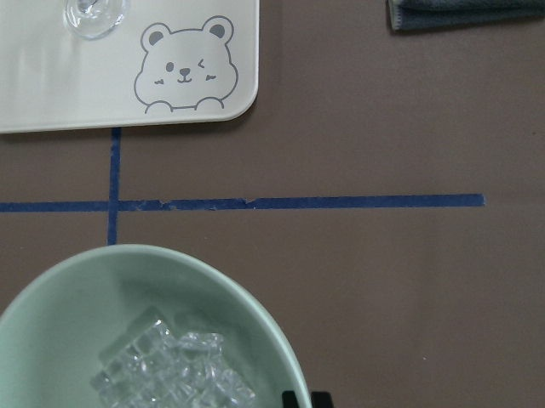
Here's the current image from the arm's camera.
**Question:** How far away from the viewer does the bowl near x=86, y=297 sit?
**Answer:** 7.7in.

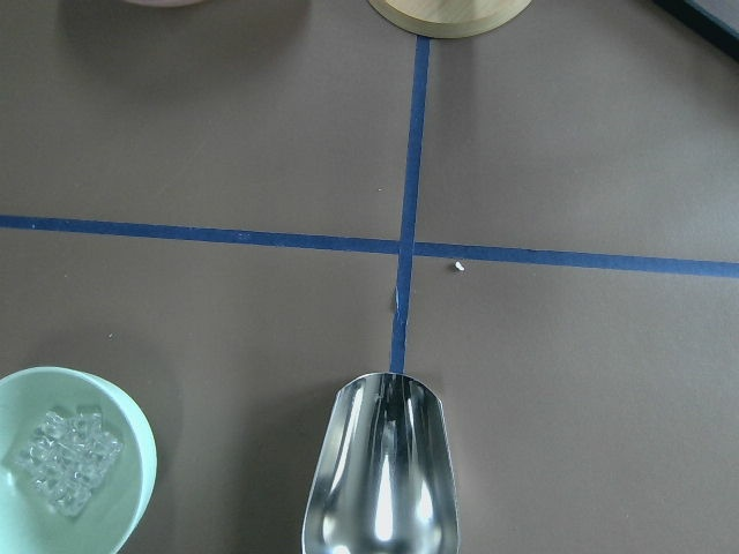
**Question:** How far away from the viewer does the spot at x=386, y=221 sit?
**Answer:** 15.3in.

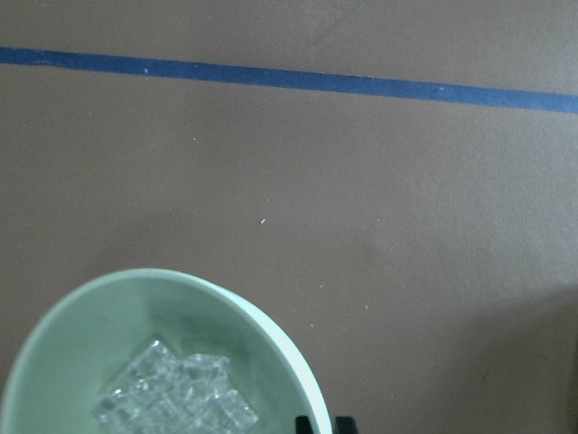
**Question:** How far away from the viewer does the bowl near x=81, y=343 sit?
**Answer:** 7.7in.

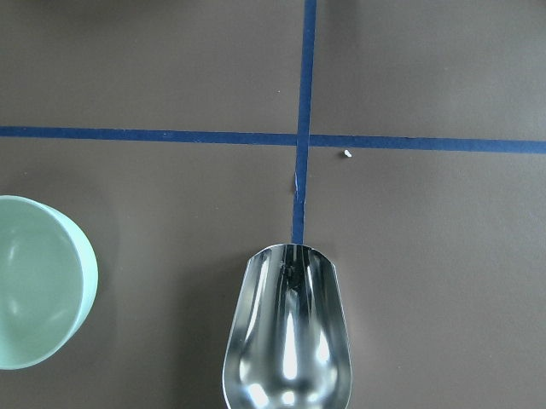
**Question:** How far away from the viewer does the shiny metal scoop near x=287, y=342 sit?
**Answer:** 12.2in.

